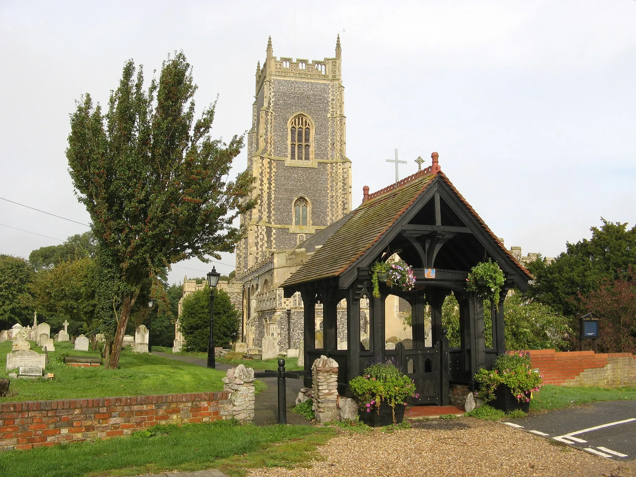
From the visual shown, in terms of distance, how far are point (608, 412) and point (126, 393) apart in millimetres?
9546

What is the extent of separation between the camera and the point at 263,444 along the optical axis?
7.84m

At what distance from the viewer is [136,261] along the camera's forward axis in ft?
48.0

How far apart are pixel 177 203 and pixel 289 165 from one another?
133 feet

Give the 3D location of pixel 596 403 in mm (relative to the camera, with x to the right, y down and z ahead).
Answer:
(6082, 3608, 11828)

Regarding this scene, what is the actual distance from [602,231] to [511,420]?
76.5ft

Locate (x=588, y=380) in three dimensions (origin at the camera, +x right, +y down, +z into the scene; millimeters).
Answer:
(7539, 3962, 15117)

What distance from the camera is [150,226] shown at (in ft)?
46.8

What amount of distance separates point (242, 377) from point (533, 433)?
489 cm

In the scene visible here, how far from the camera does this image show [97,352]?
2469 cm

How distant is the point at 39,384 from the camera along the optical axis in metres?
11.2

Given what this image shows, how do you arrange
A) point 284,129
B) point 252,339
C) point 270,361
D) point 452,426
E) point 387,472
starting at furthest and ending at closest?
point 284,129 > point 252,339 > point 270,361 > point 452,426 > point 387,472

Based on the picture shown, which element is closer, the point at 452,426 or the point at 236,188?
the point at 452,426

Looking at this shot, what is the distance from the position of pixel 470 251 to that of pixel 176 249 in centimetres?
859

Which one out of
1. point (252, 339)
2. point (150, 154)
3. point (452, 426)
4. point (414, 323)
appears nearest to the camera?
point (452, 426)

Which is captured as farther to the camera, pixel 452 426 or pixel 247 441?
pixel 452 426

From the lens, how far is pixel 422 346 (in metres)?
11.3

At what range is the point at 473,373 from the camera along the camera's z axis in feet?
35.2

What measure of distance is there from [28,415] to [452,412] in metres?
7.34

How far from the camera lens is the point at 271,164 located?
54.6 metres

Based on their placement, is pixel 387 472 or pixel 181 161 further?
pixel 181 161

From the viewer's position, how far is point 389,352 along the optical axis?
10.7 m

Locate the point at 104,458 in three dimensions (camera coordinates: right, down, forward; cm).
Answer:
(-263, 272, 669)
